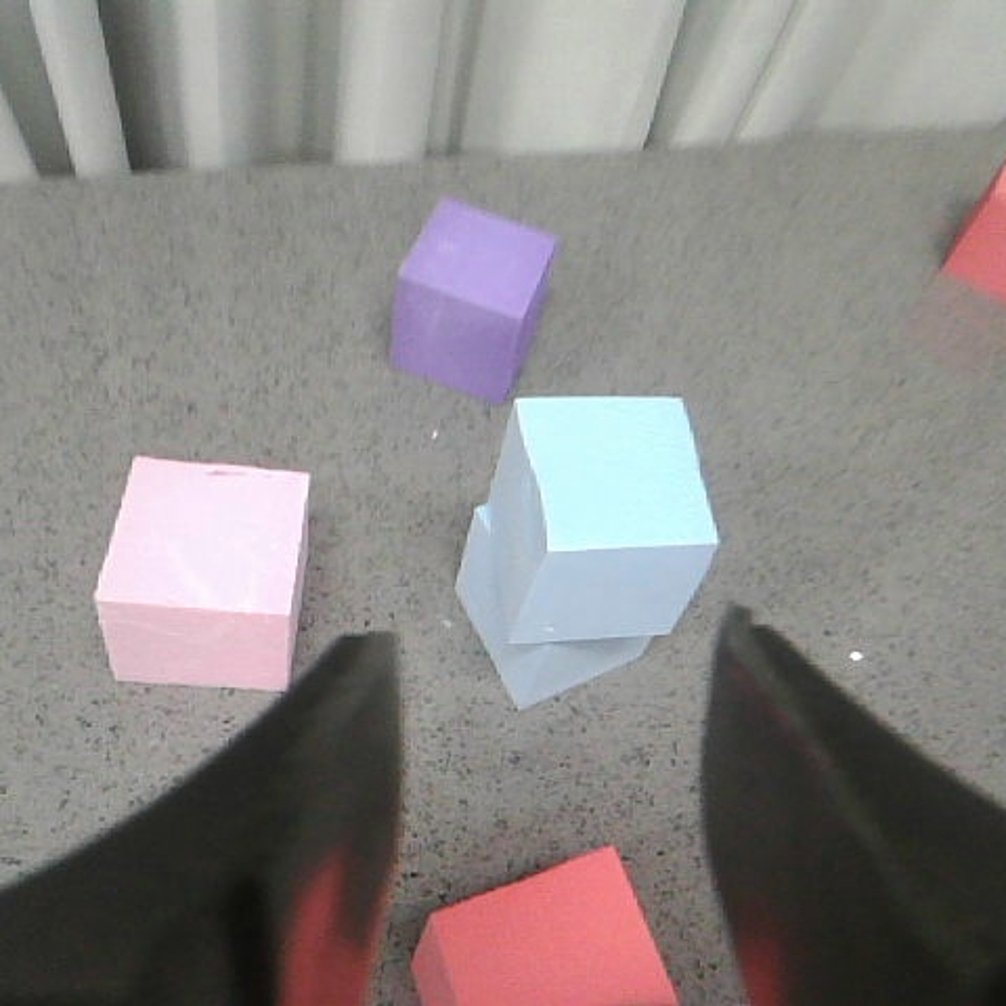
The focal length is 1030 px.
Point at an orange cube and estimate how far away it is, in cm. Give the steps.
Location: (560, 937)
Opposite edges: (426, 926), (646, 926)
Apparent size = 646 − 426 = 220 px
Real size ≈ 6.4 cm
Depth = focal length × real size ÷ apparent size = 1030 × 6.4 ÷ 220 = 30.0 cm
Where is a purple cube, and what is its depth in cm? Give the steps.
Location: (472, 288)
Opposite edges: (438, 382), (498, 216)
Apparent size = √((498 − 438)² + (382 − 216)²) = 177 px
Real size ≈ 8.3 cm
Depth = focal length × real size ÷ apparent size = 1030 × 8.3 ÷ 177 = 48.3 cm
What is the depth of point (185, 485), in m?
0.36
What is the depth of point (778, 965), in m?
0.09
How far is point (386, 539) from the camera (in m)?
0.44
